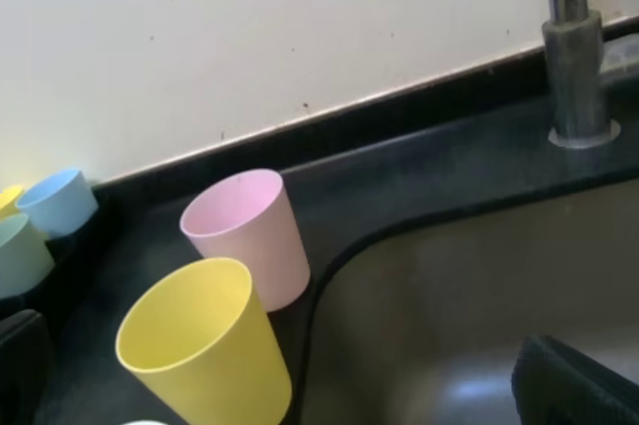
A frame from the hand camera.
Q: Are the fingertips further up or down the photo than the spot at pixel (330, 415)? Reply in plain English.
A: In the photo, the fingertips appear further up.
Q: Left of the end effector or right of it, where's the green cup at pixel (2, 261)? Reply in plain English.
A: Aligning the TCP with the green cup at pixel (2, 261) requires a shift to the left.
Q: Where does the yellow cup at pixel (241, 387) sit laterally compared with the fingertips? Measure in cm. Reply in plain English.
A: Lining my fingers up with the yellow cup at pixel (241, 387) takes a sideways move of 2.2 cm to the left.
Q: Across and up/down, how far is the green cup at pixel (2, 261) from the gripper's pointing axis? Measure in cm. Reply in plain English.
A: Aligning the claw with the green cup at pixel (2, 261) in the gripper's own frame takes 25.3 cm to the left and 18.7 cm down.
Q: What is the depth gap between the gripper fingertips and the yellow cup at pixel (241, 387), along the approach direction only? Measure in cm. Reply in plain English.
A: In the pointing direction, the distance still to close between the jaws and the yellow cup at pixel (241, 387) is 8.5 cm.
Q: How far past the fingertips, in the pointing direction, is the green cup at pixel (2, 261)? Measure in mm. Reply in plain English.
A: The remaining forward travel before the fingers are even with the green cup at pixel (2, 261) is 264 mm.
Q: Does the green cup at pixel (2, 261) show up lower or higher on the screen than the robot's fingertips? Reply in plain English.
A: In the shot, the green cup at pixel (2, 261) appears higher than the robot's fingertips.
